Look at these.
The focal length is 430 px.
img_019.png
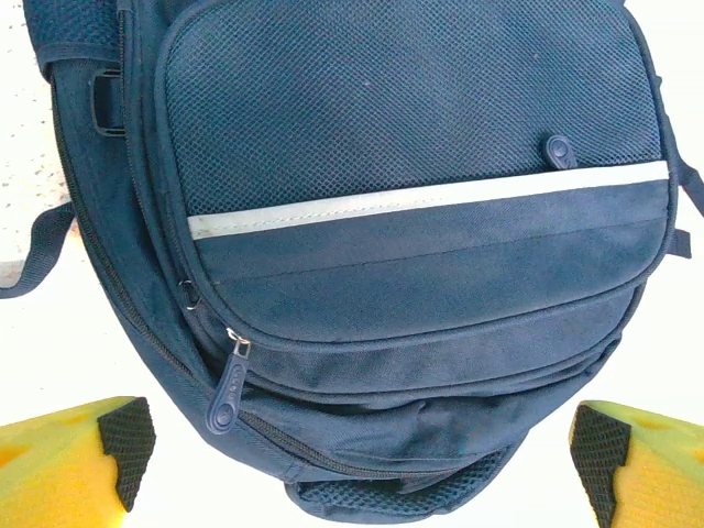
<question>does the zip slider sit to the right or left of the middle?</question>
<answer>left</answer>
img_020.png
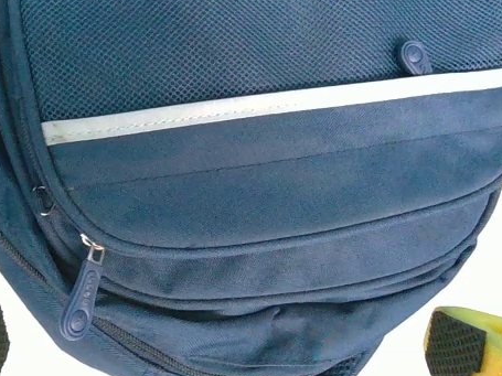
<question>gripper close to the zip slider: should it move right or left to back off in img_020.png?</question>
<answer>right</answer>
